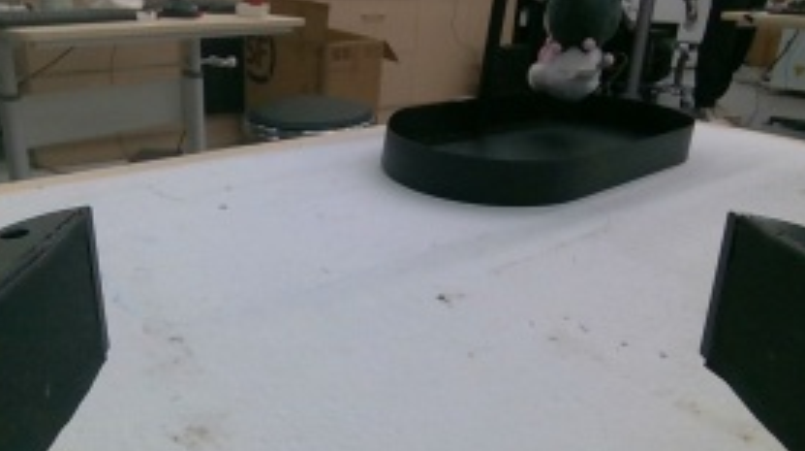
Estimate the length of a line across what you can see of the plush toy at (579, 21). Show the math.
True size ≈ 5.9 cm
Endpoints: (546, 12), (613, 31)
Size in the image = sqrt((613 - 546)^2 + (31 - 12)^2) = 70 px
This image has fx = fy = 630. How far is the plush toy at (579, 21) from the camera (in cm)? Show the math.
Distance from the camera = focal length * true size / size in the image = 630 * 5.9 / 70 = 53.1 cm
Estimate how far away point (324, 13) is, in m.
2.255
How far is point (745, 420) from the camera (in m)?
0.205
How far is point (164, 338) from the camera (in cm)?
24.1
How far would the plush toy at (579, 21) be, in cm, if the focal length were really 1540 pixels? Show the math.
Distance from the camera = focal length * true size / size in the image = 1540 * 5.9 / 70 = 129.8 cm
